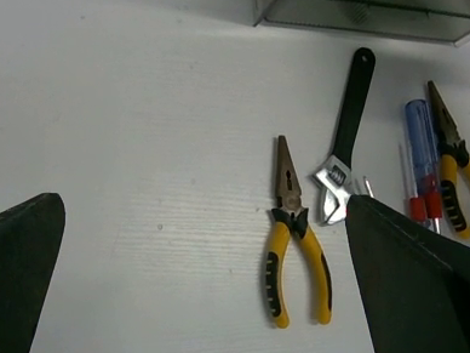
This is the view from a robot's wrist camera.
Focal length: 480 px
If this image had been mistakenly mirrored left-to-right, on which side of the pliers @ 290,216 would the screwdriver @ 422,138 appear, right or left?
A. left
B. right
A
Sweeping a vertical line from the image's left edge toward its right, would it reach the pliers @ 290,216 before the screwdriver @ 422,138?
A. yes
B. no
A
